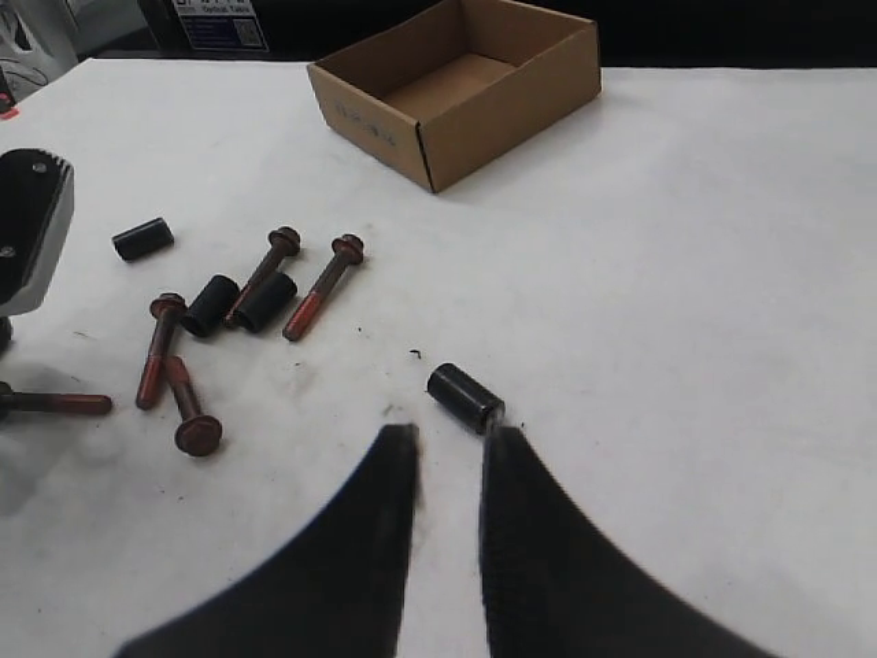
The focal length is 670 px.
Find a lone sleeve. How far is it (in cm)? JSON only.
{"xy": [466, 398], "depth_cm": 28.5}
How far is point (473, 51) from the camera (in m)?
0.566
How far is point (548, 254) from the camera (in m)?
0.365
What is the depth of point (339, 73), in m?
0.512
